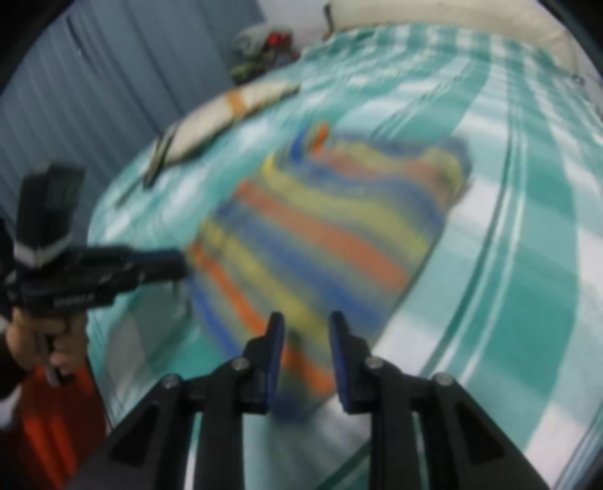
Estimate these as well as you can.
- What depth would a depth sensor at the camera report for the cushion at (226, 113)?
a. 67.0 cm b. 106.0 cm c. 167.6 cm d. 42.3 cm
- d
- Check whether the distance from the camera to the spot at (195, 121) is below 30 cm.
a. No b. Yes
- a
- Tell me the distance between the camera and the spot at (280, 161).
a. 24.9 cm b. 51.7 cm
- a
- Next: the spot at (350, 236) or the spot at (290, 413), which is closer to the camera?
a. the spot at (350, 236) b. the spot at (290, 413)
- b
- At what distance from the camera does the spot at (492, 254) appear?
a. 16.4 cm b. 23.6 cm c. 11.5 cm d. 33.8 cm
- c
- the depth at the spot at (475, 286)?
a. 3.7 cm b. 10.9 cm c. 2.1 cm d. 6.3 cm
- b
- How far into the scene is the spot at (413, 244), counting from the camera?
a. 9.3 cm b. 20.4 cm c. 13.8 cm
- c
